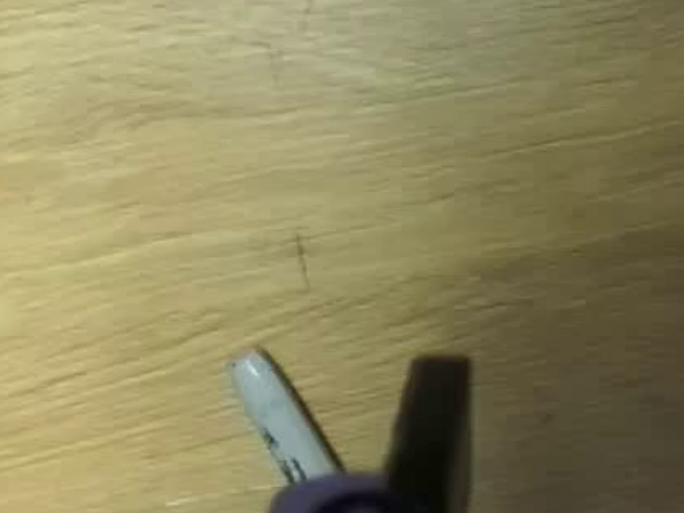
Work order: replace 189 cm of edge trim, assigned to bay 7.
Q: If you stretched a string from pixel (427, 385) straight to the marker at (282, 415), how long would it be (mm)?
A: 266
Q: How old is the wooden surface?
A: Can't tell from the photo.
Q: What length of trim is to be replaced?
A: The work order calls for 189 cm of edge trim to be replaced.
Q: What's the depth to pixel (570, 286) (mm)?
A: 400
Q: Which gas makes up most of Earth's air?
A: Nitrogen makes up most of Earth's air, at about 78 percent.
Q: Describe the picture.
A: A light grey marker lies on a wood-grained surface with a few thin dark marks, while a dark, blurry gripper finger and a purplish rounded part show at the bottom edge.
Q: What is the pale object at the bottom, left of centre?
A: It is a light grey marker with dark lettering on its side.
